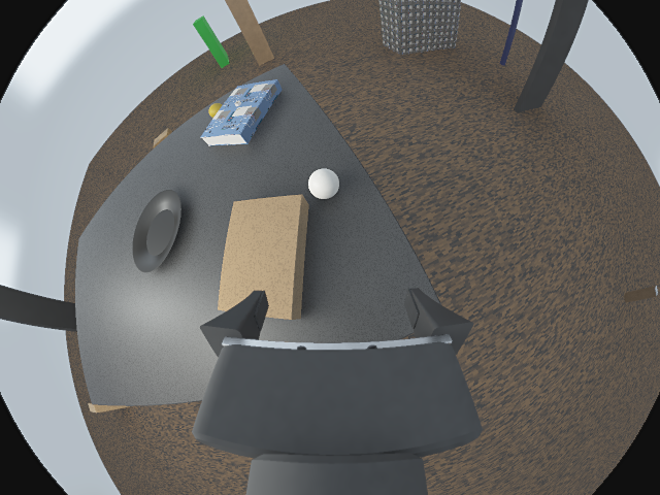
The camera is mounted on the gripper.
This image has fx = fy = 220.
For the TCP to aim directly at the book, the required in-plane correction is 7 inches to the left and 6 inches up.
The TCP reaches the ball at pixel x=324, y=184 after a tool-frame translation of 1 inch to the left, 1 inch up and 7 inches forward.
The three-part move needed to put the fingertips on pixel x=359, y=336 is 1 inch to the right, 5 inches down and 2 inches forward.
